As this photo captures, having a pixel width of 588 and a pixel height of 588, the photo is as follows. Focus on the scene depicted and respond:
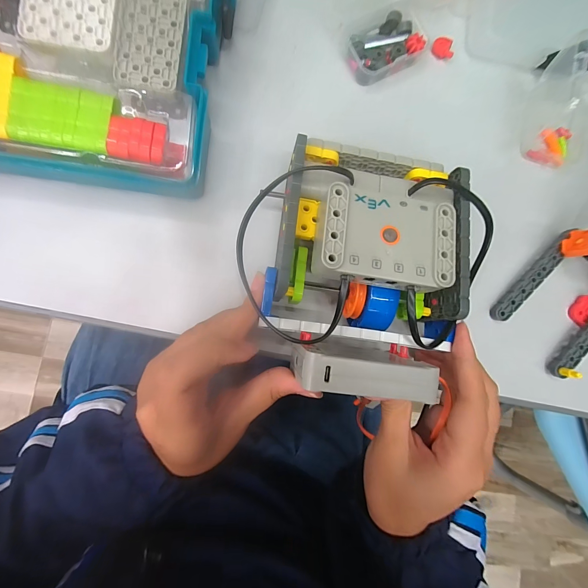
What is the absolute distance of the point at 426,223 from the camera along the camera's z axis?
167 mm

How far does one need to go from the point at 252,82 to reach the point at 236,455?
36.7 cm

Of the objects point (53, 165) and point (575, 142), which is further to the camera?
point (575, 142)

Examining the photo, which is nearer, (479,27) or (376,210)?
(376,210)

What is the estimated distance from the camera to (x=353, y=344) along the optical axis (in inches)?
9.00

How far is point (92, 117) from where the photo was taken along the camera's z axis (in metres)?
0.16

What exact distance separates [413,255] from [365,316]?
0.05 m

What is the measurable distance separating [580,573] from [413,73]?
1498 mm

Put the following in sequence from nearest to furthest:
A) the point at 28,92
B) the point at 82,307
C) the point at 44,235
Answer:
the point at 28,92
the point at 44,235
the point at 82,307

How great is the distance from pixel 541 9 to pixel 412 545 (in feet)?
1.49

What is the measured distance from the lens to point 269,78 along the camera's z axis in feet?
0.74

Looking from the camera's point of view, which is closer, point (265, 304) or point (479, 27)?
point (265, 304)

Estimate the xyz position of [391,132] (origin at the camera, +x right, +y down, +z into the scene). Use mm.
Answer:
(83, -139, 247)

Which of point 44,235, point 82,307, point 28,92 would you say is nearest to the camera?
point 28,92

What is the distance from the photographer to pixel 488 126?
0.25 meters

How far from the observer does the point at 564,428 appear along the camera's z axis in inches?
22.51

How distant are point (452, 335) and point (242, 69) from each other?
0.25 m

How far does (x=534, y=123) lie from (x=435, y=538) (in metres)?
0.33

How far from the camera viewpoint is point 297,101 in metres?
0.23

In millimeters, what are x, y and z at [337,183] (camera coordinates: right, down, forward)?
(23, -61, 159)

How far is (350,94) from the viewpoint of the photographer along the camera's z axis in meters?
0.23

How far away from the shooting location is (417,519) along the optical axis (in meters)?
0.18

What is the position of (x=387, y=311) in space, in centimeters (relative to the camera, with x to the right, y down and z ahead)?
(5.8, 1.0, 18.5)
